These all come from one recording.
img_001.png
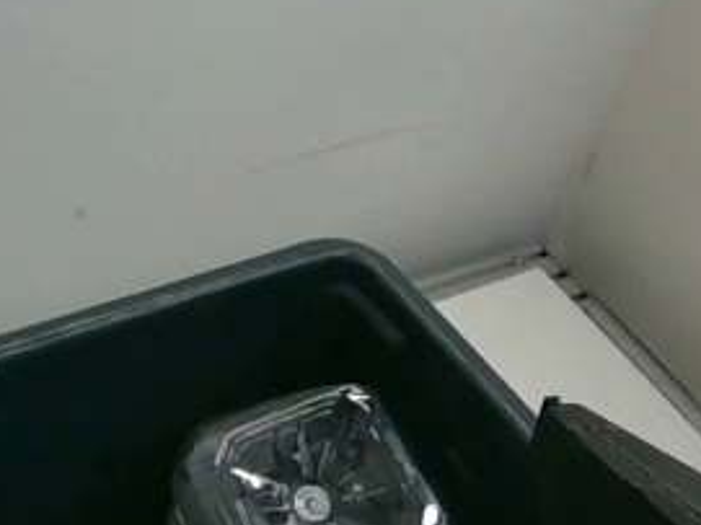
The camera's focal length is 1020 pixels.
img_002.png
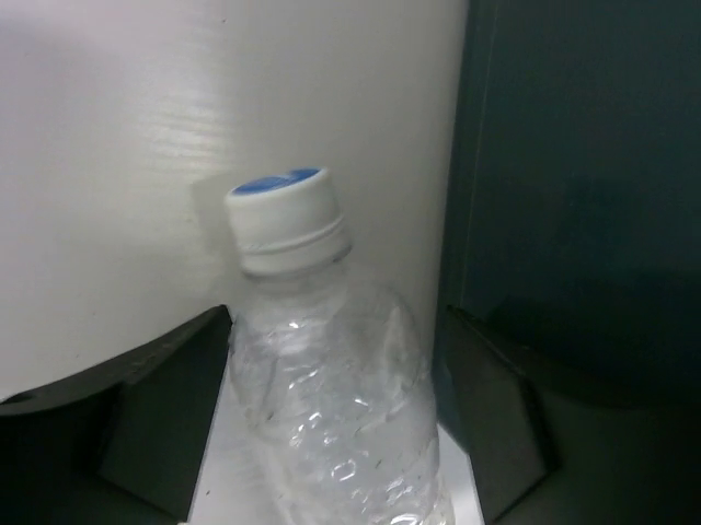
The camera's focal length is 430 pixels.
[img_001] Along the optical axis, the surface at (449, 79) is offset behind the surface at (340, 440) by 41.6 cm.
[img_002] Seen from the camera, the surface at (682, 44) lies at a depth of 8.7 cm.
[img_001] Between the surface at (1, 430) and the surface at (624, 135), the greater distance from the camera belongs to the surface at (624, 135).
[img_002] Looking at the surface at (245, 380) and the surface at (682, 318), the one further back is the surface at (245, 380).
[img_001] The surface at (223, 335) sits 37.2 cm from the camera.
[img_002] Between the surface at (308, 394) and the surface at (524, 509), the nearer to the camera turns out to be the surface at (524, 509).
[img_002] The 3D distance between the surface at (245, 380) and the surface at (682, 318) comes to 12.6 cm.
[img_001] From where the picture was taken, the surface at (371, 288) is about 38.6 cm away.
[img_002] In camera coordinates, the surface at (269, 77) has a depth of 13.3 cm.
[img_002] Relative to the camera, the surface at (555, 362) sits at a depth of 9.4 cm.
